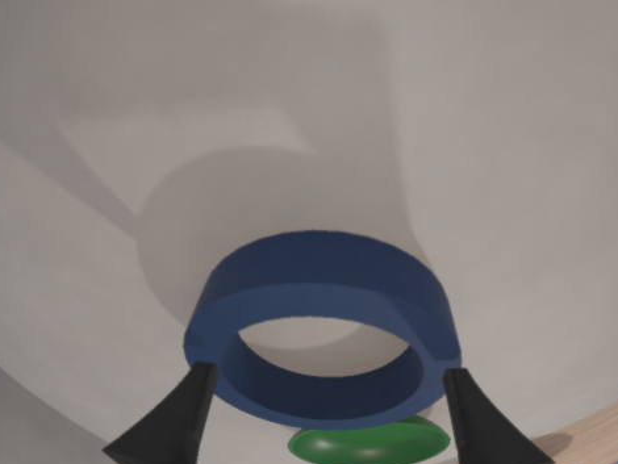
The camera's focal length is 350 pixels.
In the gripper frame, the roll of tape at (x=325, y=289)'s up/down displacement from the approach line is 0.04 m up.
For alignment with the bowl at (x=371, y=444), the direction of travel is right.
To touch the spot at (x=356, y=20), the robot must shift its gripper 0.01 m to the right, 0.10 m up and 0.02 m forward.
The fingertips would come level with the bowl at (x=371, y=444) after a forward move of 0.03 m.
